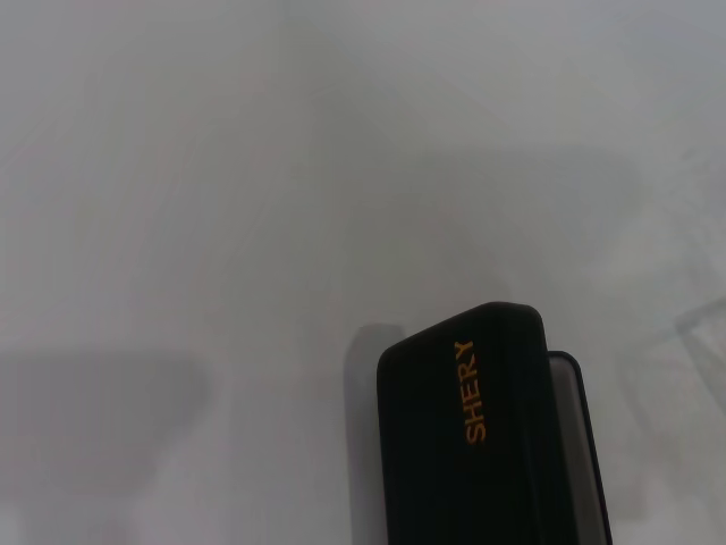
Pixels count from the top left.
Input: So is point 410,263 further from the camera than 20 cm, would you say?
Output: yes
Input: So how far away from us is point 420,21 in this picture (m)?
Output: 0.447 m
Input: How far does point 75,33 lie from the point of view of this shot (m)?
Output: 0.410 m
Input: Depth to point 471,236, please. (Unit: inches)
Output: 15.6 in
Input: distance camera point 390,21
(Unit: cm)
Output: 44.3 cm
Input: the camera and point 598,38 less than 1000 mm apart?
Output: yes
